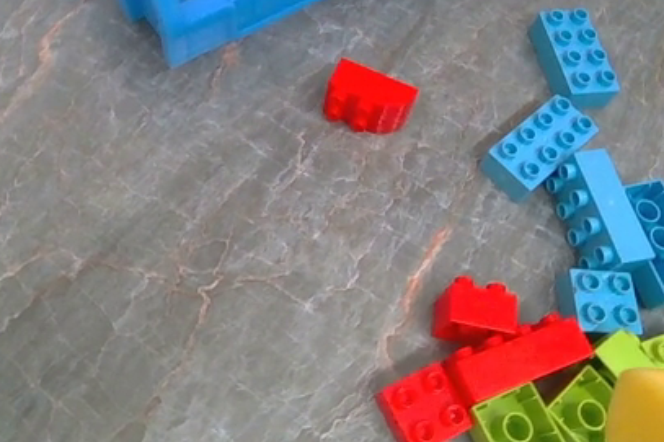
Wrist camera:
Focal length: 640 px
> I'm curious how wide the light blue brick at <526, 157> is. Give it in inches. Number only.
1.2
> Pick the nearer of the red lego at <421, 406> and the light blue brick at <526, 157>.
red lego
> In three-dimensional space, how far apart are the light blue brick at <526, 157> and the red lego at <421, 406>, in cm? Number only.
15.0
